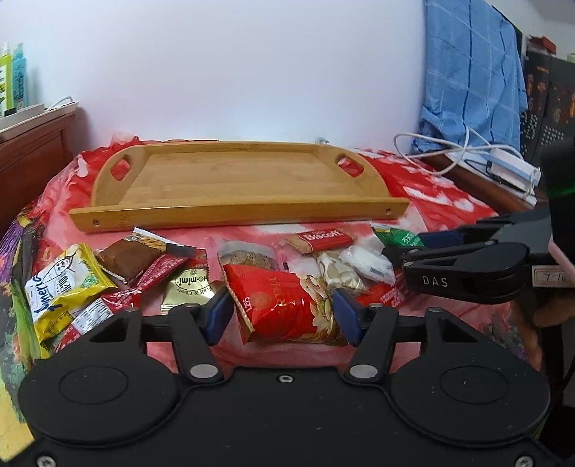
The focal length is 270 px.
(1) the depth at the spot at pixel (210,266), in m?
Solution: 0.190m.
(2) the depth at the spot at pixel (226,257), in m?
Solution: 0.191m.
(3) the depth at the spot at pixel (431,160), in m?
Solution: 0.632m.
(4) the depth at the spot at pixel (182,290), in m?
Solution: 0.178m.
(5) the depth at the spot at pixel (363,423), in m?
Solution: 0.044m.
(6) the depth at the spot at pixel (326,111), in m?
Solution: 0.652m.
(7) What depth does the camera see the spot at pixel (116,182) at, in m?
Solution: 0.278m.
